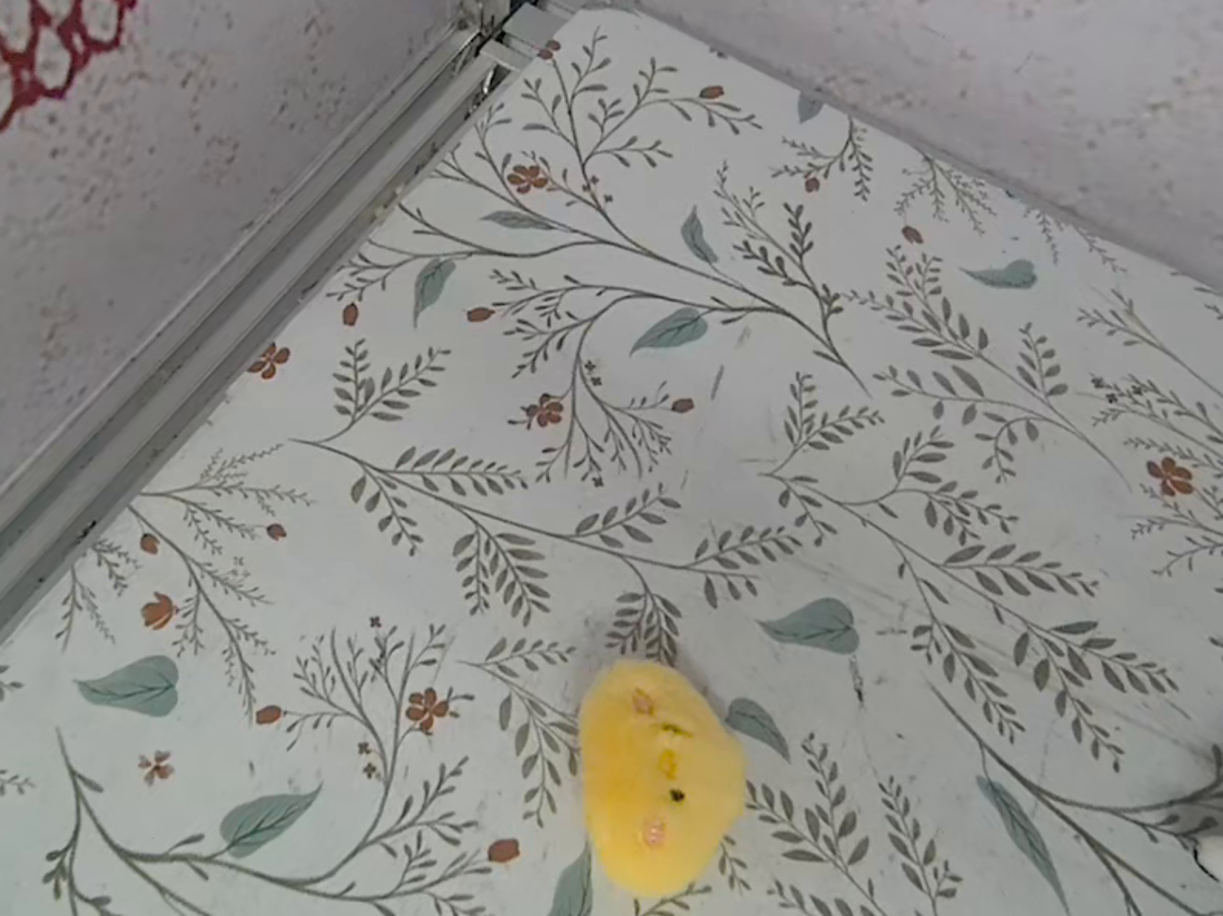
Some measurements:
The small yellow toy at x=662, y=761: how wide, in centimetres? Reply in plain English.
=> The real width of the small yellow toy at x=662, y=761 is roughly 4.7 cm.
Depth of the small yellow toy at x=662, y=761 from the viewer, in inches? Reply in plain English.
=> Relative to the camera, the small yellow toy at x=662, y=761 sits at a depth of 11.7 in.
